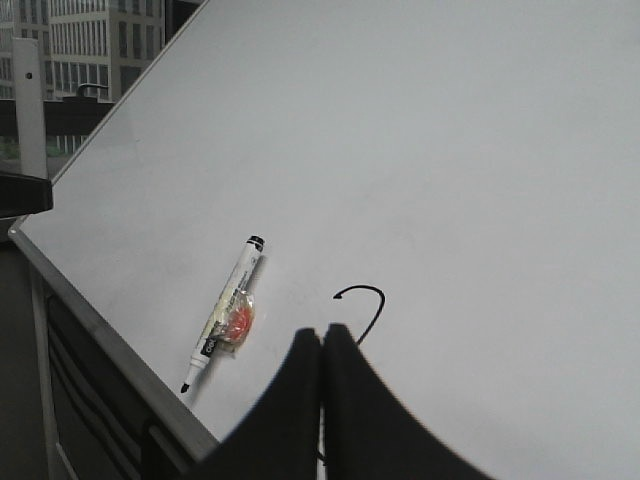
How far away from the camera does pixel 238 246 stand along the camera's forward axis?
1.543ft

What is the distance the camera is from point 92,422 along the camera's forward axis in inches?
25.63

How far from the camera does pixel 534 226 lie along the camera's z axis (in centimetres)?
31.9

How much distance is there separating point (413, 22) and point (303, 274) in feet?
0.985

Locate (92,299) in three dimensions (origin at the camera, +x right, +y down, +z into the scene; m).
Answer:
(-0.259, 0.078, 0.551)

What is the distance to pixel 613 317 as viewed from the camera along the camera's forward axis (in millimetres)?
267

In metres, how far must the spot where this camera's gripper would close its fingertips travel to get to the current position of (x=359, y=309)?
0.246

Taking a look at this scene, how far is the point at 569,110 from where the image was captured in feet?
1.151

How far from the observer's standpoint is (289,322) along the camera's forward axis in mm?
388

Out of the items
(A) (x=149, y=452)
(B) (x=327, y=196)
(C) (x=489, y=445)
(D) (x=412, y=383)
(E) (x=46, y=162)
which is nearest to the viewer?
(C) (x=489, y=445)

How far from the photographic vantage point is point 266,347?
0.386 meters

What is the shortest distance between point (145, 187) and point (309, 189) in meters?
0.282

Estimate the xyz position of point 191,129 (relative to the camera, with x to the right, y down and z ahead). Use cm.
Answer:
(-17.9, -13.6, 66.5)

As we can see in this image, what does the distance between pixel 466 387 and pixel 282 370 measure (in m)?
0.230

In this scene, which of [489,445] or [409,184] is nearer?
[489,445]

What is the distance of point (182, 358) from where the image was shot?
1.388 feet

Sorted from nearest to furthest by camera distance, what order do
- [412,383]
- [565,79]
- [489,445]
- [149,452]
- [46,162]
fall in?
[489,445] < [412,383] < [565,79] < [149,452] < [46,162]

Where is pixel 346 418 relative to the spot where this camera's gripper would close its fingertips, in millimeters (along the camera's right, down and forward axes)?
(3, -3, -42)

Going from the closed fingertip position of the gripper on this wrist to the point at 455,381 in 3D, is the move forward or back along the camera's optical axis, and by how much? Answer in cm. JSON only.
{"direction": "forward", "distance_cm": 17.9}

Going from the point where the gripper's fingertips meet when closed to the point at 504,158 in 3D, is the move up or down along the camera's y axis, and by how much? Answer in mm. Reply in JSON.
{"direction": "up", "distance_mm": 84}

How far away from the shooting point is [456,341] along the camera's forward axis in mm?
308

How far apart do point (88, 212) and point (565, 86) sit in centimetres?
60.2

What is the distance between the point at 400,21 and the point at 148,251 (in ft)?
1.227

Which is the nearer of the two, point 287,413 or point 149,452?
point 287,413

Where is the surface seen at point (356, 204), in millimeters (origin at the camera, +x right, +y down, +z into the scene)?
(28, -22, 418)

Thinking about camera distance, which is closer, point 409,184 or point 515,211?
point 515,211

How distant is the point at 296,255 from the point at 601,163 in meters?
0.238
